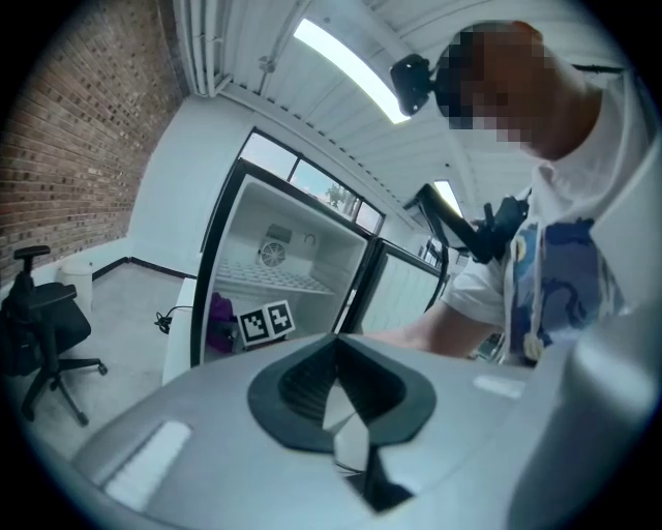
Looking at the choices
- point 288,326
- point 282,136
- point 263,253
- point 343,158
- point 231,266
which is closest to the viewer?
point 288,326

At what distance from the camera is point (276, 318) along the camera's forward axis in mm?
273

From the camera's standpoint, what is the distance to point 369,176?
2960mm

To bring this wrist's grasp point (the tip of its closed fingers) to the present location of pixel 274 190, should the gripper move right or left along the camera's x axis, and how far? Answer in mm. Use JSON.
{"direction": "left", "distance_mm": 108}

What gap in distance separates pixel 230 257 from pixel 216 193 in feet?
7.299

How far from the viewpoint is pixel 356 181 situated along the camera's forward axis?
302.2cm

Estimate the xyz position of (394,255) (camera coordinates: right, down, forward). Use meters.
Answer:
(0.173, -0.013, 0.432)

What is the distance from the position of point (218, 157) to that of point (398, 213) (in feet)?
12.796

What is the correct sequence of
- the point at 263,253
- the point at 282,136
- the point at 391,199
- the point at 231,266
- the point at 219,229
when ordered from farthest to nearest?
the point at 391,199 → the point at 282,136 → the point at 263,253 → the point at 231,266 → the point at 219,229

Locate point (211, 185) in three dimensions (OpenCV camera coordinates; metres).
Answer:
(-1.747, -1.052, 1.773)

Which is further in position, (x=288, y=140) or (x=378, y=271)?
(x=288, y=140)

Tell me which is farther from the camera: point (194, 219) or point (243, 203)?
point (194, 219)

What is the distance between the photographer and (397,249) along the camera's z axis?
43.3 cm

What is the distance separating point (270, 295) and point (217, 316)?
8.82 inches

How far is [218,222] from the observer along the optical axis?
206 millimetres

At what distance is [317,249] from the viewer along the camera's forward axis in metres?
0.564

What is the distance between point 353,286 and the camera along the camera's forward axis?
45.5 centimetres

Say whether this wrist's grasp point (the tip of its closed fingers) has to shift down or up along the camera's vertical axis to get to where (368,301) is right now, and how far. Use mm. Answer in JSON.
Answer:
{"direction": "down", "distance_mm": 64}

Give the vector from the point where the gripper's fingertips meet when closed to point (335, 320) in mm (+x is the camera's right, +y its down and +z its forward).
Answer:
(-4, 131, 347)

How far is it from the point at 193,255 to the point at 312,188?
230.2 cm

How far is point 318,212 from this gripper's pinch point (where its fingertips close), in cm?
25.2

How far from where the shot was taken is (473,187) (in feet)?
5.510

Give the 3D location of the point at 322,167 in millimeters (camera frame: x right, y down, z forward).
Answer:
(-225, -1719, 2659)

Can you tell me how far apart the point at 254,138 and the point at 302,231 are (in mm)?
2593

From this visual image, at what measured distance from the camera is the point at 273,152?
7.204 feet

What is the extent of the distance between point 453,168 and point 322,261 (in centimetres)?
243.7

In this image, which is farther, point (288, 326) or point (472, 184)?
point (472, 184)
